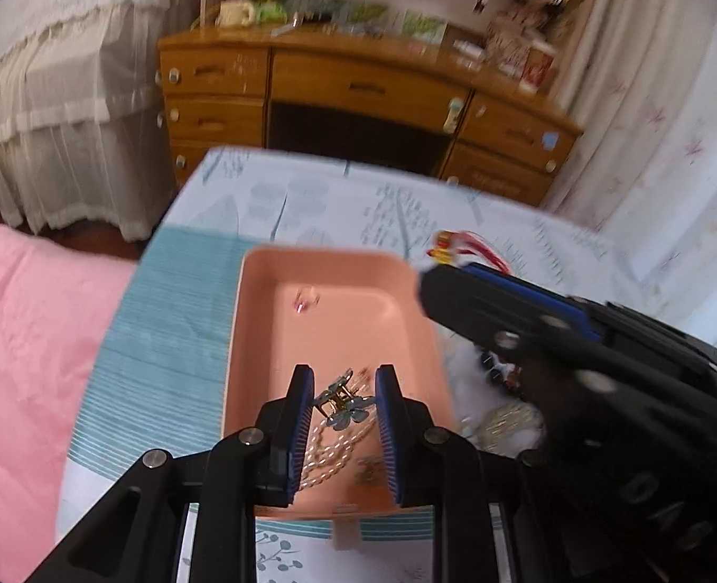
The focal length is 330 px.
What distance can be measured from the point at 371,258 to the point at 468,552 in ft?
0.70

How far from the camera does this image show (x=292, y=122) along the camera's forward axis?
2.545ft

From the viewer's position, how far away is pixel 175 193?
1.05 meters

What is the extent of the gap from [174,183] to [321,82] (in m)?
0.70

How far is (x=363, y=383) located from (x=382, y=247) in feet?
0.46

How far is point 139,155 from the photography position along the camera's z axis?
31.84 inches

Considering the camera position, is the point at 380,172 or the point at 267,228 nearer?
the point at 267,228

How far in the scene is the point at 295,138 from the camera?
0.81 meters

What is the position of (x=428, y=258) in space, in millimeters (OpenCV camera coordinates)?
(69, -32, 314)

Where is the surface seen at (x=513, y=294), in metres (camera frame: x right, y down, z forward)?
(0.042, 0.001, 0.080)

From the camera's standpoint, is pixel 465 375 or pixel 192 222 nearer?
pixel 465 375

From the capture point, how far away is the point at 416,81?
2.147 feet

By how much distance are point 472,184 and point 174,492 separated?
96.1 centimetres

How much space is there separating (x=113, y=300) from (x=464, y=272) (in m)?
0.44

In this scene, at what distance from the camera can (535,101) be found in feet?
2.24

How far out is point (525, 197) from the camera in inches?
34.38

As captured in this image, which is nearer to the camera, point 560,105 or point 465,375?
point 465,375

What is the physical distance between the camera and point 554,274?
1.129 feet

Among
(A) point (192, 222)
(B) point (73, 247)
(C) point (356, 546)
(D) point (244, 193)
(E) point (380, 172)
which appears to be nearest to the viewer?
(C) point (356, 546)

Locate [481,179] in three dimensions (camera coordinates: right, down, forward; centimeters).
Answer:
(35.6, -31.9, 84.9)

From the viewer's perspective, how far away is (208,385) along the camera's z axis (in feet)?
0.66

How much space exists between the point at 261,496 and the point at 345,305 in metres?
0.20

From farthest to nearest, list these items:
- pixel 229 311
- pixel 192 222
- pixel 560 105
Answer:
1. pixel 560 105
2. pixel 192 222
3. pixel 229 311
